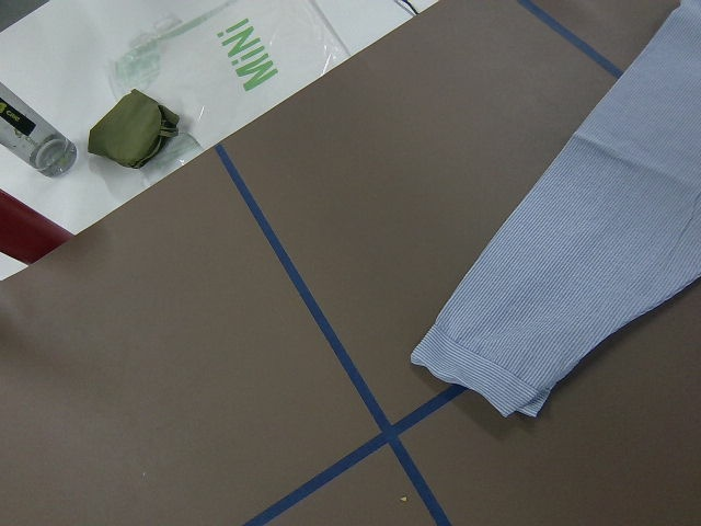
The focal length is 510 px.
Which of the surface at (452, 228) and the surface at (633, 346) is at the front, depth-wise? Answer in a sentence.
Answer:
Of the two, the surface at (452, 228) and the surface at (633, 346), the one nearest the camera is the surface at (633, 346).
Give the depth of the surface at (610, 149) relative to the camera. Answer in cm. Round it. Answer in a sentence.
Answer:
From the look of it, the surface at (610, 149) is 50 cm from the camera.
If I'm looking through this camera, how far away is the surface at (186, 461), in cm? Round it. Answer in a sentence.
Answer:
The range from the camera to the surface at (186, 461) is 47 cm.
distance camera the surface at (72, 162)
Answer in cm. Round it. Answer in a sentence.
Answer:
Relative to the camera, the surface at (72, 162) sits at a depth of 80 cm.
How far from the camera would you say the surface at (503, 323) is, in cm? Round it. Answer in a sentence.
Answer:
The z-distance from the camera to the surface at (503, 323) is 45 cm.
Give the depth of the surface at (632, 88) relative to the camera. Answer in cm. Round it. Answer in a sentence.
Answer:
The surface at (632, 88) has a depth from the camera of 52 cm.
